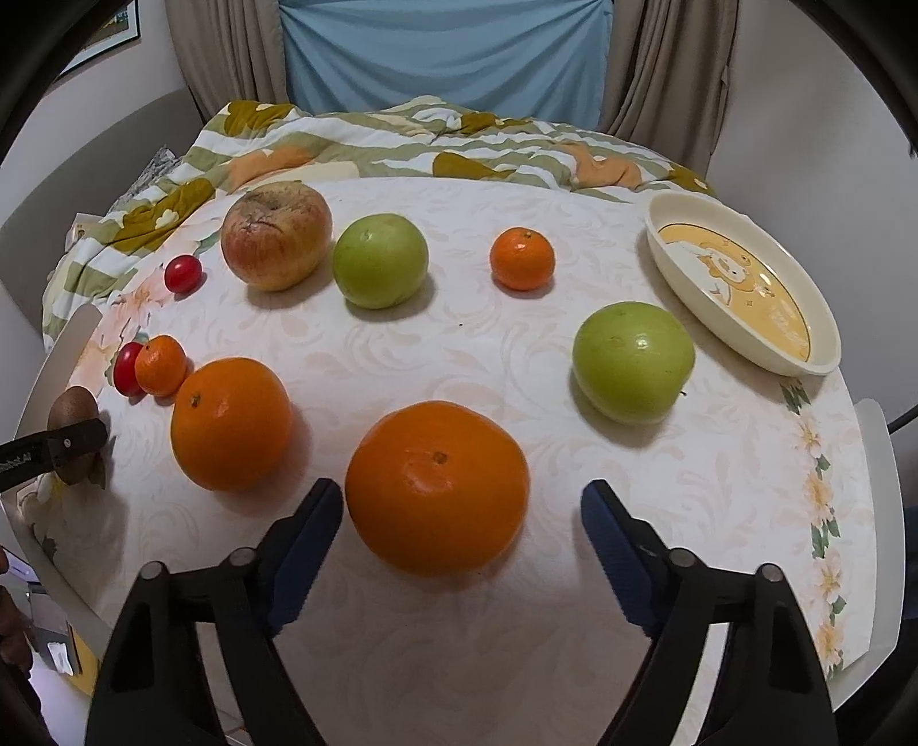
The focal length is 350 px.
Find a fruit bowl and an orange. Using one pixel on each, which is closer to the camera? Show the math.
Fruit bowl: at (724, 268), depth ~ 21.8 cm
Orange: at (435, 482), depth ~ 9.2 cm
Depths: 9.2 < 21.8
Answer: orange
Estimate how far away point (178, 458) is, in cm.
10.6
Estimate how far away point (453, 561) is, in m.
0.09
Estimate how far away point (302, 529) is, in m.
0.08
